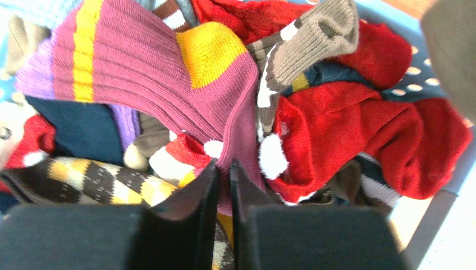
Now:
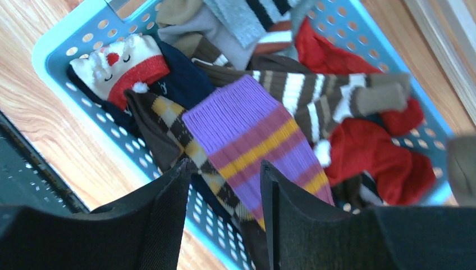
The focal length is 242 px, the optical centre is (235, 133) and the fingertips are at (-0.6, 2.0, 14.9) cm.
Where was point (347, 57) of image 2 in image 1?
[264, 8]
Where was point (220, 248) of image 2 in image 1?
out of view
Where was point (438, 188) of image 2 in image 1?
[474, 145]
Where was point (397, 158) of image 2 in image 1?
[397, 120]
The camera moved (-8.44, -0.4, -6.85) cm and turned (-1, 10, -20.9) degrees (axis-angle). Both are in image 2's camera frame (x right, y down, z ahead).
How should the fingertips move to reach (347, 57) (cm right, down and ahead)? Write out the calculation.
Match in image 1: (264, 8)
Lens distortion: small
With the camera's turn undone = (264, 8) rotated by (1, -10, 20.9) degrees = (265, 16)
Shift in x = 265 - 347 = -82 px
Pixels from centre = 265 - 235 = 30 px
Depth = (focal length * move right - pixels from centre * move ahead) / shift = (242 * (-8.44) - 30 * (-6.85)) / (-82) = (-2042.48 - (-205.5)) / (-82) = -1836.98 / (-82) = 22.4 cm
Right of the camera = (x - centre x) * depth / focal length = (347 - 235) * 22.4 / 242 = 10.4 cm
Down from the camera = (y - centre y) * depth / focal length = (57 - 133) * 22.4 / 242 = -7.0 cm
Offset = (right, down, depth) - fingertips = (10.4, -7.0, 22.4) - (-0.6, 2.0, 14.9) = (11.0, -9.0, 7.5) cm
Is that point where the fingertips would close? no
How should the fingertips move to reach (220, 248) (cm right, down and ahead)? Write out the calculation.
Match in image 1: out of view, so can't triangulate
Estimated depth ≈ 18.5 cm
Right of the camera = (x - centre x) * depth / focal length = (220 - 235) * 18.5 / 242 = -1.1 cm
Down from the camera = (y - centre y) * depth / focal length = (248 - 133) * 18.5 / 242 = 8.8 cm
Offset = (right, down, depth) - fingertips = (-1.1, 8.8, 18.5) - (-0.6, 2.0, 14.9) = (-0.5, 6.8, 3.6) cm
Is that point where the fingertips would close? no
